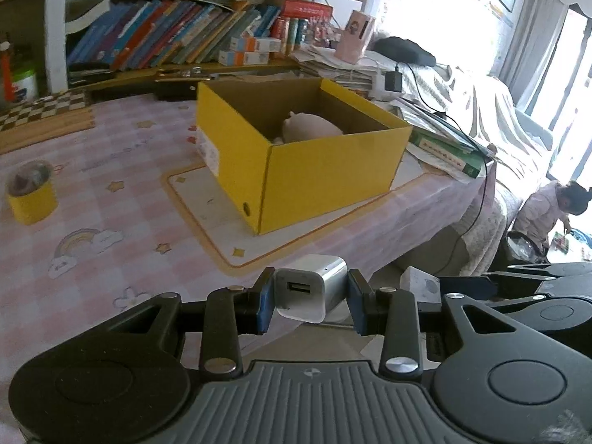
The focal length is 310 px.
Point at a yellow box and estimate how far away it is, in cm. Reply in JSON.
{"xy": [279, 186], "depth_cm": 32.5}
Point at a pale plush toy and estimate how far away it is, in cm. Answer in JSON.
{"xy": [302, 126], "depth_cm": 46.7}
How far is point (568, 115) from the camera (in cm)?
275.6
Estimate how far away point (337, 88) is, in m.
0.515
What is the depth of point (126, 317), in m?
0.075
